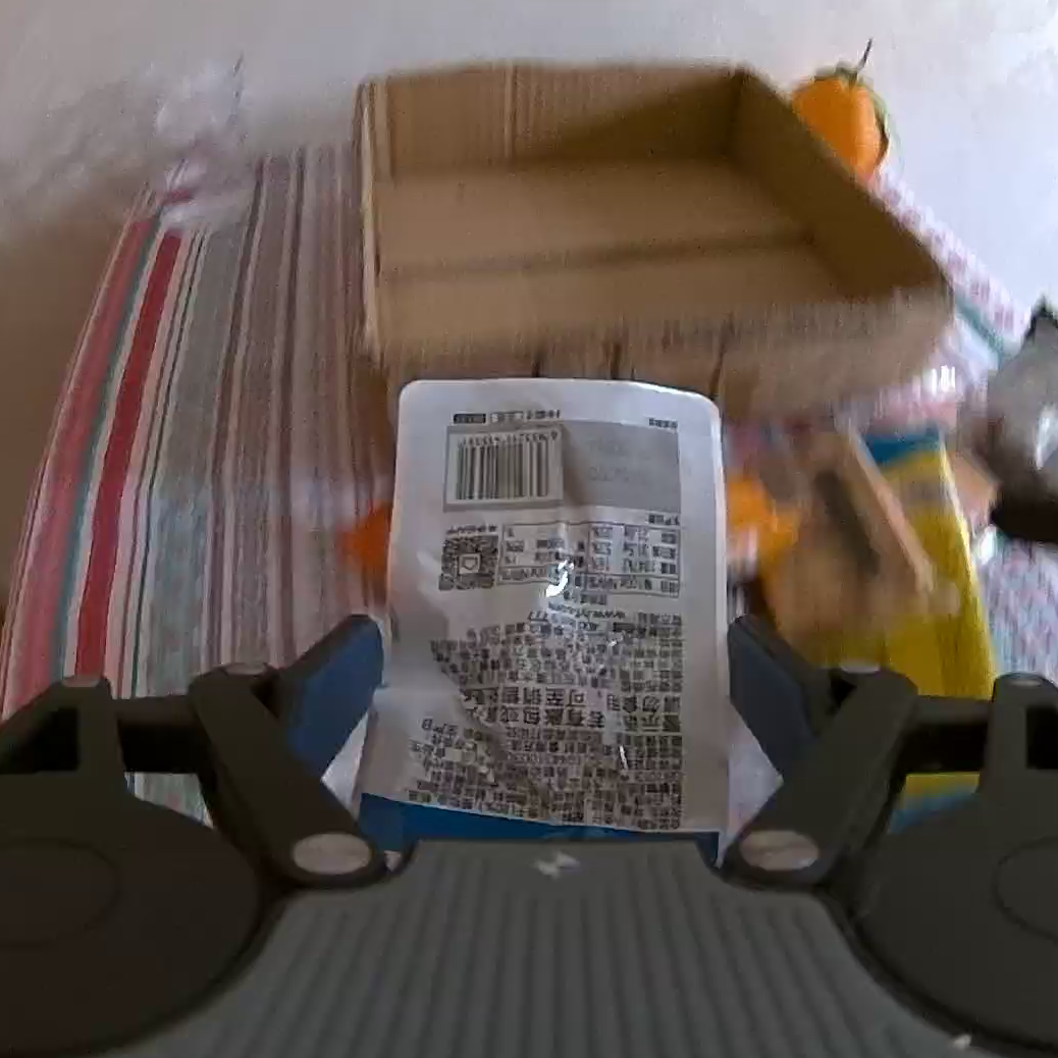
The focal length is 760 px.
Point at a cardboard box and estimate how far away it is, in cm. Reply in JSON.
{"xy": [656, 223], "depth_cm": 41.5}
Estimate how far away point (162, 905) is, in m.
0.05
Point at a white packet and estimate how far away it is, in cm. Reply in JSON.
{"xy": [554, 688], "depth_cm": 14.0}
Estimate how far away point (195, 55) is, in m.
0.40
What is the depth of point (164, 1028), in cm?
3.6
